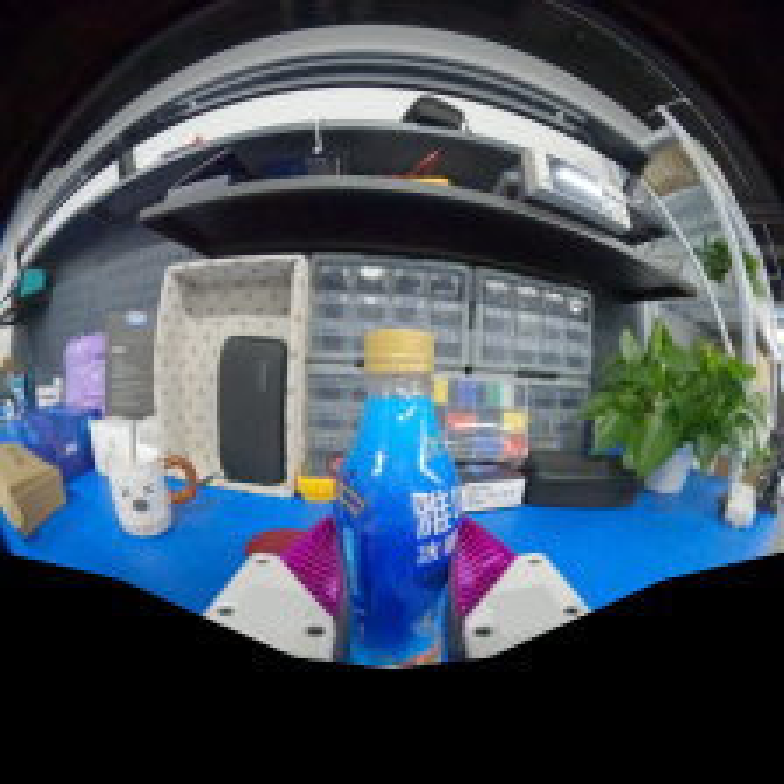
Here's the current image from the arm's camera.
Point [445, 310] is 29.4 cm above the tabletop.
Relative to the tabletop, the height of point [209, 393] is 14.1 cm.
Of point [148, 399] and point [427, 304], point [427, 304] is higher.
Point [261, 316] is 27.0 cm above the tabletop.
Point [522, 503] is 0.0 cm above the tabletop.
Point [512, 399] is 15.5 cm above the tabletop.
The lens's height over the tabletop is 20.2 cm.
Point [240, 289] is 31.8 cm above the tabletop.
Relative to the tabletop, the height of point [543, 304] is 32.8 cm.
